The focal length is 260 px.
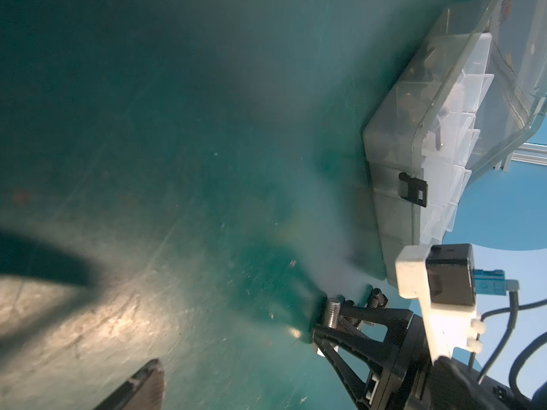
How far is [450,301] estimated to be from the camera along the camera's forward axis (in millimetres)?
159

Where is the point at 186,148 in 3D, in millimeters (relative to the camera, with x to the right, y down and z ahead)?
(-35, -21, 111)

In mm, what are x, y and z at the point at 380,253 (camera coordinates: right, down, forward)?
(141, 60, 335)

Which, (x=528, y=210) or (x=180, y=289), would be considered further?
(x=528, y=210)

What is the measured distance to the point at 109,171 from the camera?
0.096m

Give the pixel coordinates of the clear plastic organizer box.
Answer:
(396, 203)

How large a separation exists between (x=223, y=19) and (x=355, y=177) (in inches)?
6.11

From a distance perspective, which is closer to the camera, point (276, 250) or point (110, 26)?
point (110, 26)

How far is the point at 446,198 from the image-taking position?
0.271m

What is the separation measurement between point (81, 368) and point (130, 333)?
0.059 feet

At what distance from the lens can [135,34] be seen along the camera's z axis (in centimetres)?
8.8

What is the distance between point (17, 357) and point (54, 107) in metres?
0.076

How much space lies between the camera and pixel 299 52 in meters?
0.137

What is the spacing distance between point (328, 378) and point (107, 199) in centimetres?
34.3

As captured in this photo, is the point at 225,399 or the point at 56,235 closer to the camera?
the point at 56,235

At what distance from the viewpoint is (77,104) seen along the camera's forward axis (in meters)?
0.084

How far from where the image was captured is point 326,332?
0.797ft

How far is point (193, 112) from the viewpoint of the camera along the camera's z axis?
10.9 centimetres
